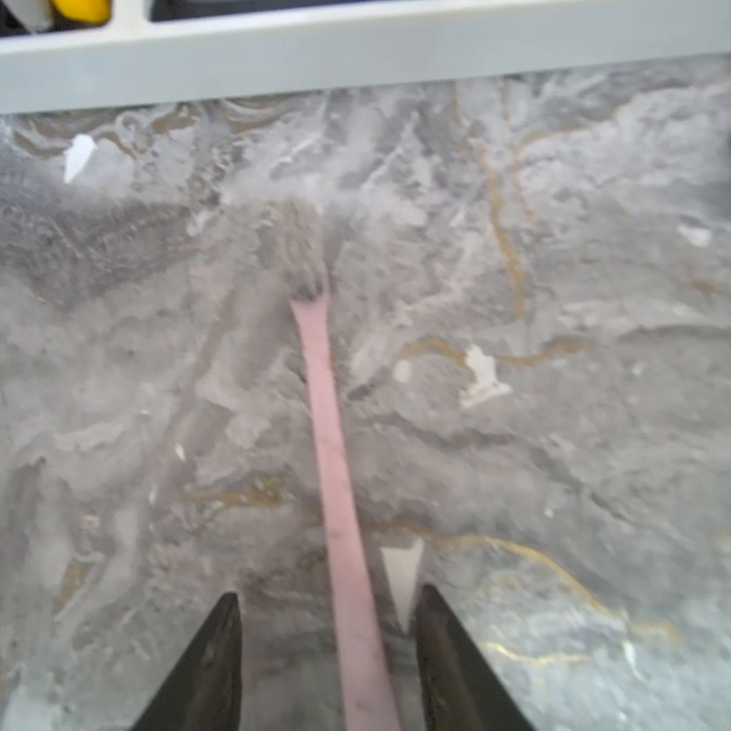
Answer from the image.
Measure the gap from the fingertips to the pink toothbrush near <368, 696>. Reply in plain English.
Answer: From the end effector fingertips to the pink toothbrush near <368, 696> it is 2.2 cm.
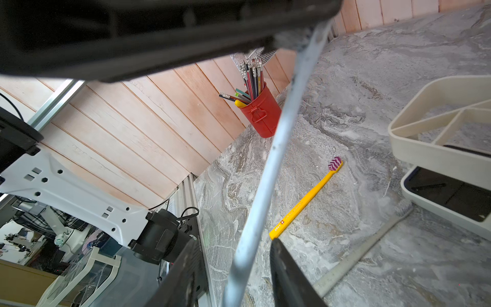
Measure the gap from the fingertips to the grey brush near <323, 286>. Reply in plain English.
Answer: From the end effector fingertips to the grey brush near <323, 286> it is 20.6 cm.
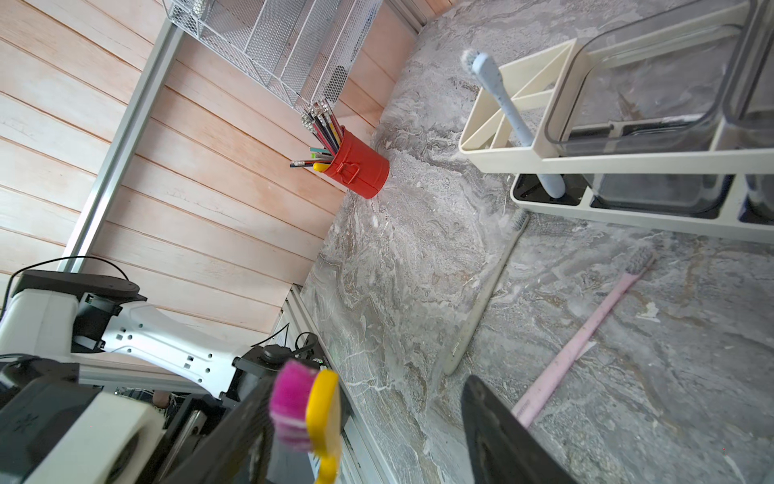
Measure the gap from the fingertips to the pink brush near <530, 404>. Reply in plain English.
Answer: From the end effector fingertips to the pink brush near <530, 404> it is 20.7 cm.
